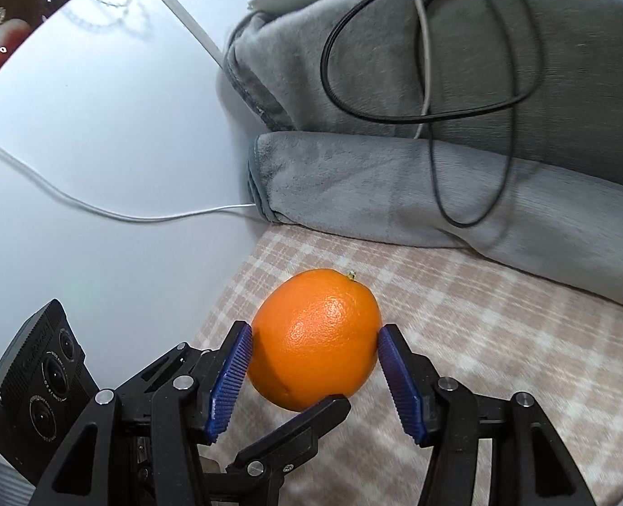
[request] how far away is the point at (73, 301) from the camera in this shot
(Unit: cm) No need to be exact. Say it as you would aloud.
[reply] twenty-one centimetres
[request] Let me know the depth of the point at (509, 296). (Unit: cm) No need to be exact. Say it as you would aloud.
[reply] seventeen centimetres
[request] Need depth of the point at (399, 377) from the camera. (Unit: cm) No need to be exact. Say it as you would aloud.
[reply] eight centimetres
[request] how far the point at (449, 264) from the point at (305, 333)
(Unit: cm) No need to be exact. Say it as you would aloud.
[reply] sixteen centimetres
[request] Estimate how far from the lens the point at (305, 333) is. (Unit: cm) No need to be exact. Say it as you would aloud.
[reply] ten centimetres
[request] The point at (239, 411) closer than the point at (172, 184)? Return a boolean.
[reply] true
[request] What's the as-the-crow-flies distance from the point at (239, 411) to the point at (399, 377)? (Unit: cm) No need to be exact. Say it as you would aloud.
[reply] twenty centimetres
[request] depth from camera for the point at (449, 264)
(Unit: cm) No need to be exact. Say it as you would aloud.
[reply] twenty-one centimetres
